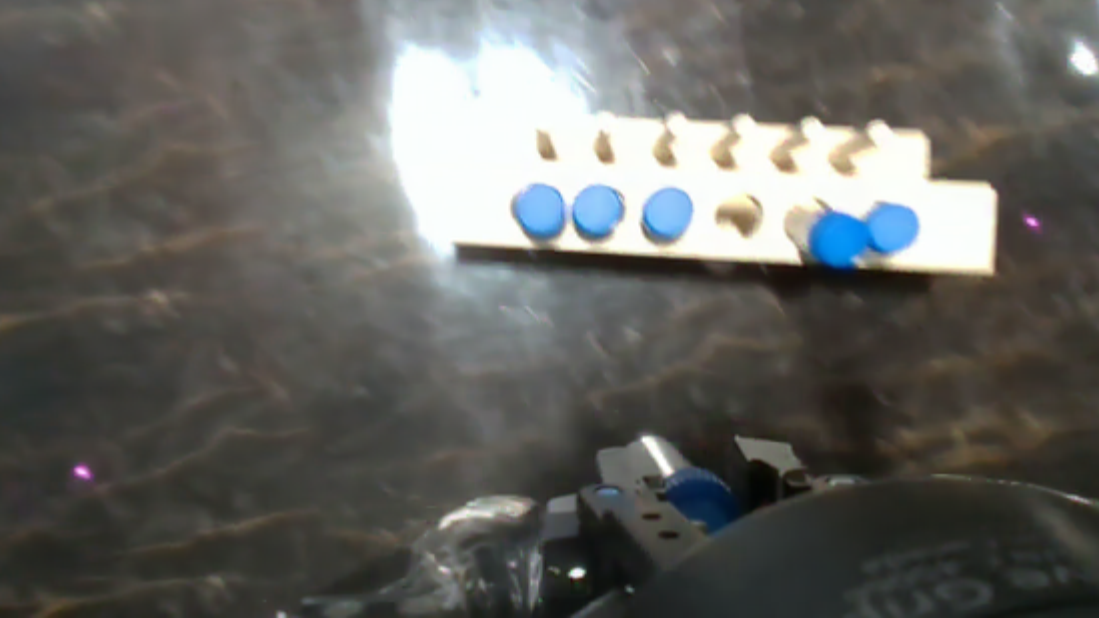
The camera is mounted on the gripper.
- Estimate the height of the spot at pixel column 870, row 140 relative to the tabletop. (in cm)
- Its height is 2.3 centimetres.
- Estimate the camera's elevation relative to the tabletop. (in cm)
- The camera is at 46.1 centimetres.
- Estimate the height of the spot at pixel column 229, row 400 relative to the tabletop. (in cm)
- Its height is 0.0 centimetres.
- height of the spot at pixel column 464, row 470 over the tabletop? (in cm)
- It's 0.0 centimetres up.
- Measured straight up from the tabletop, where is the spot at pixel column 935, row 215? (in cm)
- It's 8.3 centimetres up.
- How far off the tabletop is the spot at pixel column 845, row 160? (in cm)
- Its height is 1.8 centimetres.
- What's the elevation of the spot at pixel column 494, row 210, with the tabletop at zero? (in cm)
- Its height is 8.3 centimetres.
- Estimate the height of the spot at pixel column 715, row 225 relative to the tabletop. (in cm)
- It's 8.1 centimetres up.
